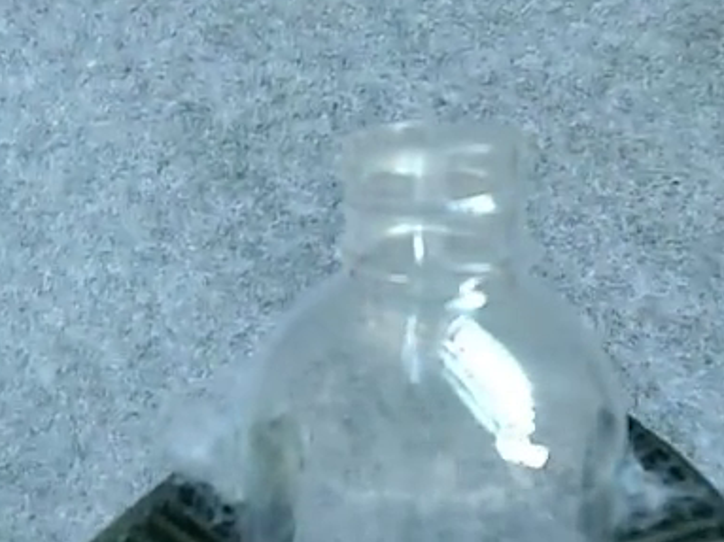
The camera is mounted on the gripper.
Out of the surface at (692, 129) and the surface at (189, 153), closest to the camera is the surface at (692, 129).
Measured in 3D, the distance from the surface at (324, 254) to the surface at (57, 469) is 9.5 cm.
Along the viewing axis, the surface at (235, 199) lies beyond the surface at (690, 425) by 5.5 cm.
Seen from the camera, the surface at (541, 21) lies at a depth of 24.1 cm.
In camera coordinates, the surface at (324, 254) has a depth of 23.3 cm.
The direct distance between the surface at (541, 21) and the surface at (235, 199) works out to 9.9 cm.
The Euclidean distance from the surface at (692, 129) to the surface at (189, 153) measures 14.0 cm.
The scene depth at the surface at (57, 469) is 23.2 cm.
